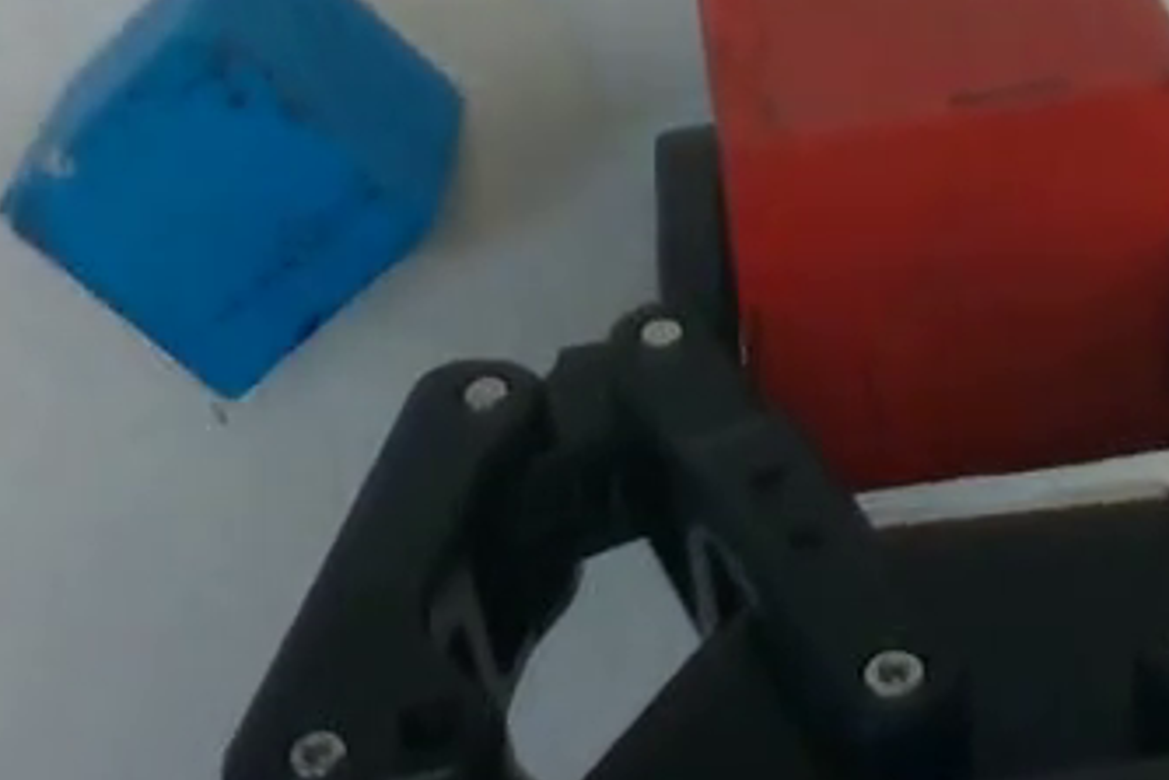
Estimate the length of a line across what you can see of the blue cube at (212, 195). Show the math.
True size ≈ 6.8 cm
Edge pixels: (110, 306), (376, 18)
Size in the image = √((376 − 110)² + (306 − 18)²) = 392 px
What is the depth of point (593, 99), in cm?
37.9
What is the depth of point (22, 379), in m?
0.41
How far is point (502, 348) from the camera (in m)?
0.41
